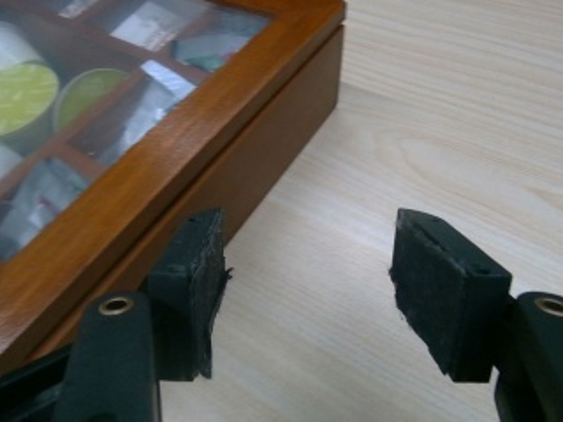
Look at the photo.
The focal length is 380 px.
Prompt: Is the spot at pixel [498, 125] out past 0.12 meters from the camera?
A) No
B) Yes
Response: B

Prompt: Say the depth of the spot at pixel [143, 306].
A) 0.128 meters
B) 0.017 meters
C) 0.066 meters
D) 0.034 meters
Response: C

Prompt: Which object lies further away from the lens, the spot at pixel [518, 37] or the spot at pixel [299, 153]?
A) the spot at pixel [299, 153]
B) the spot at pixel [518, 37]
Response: B

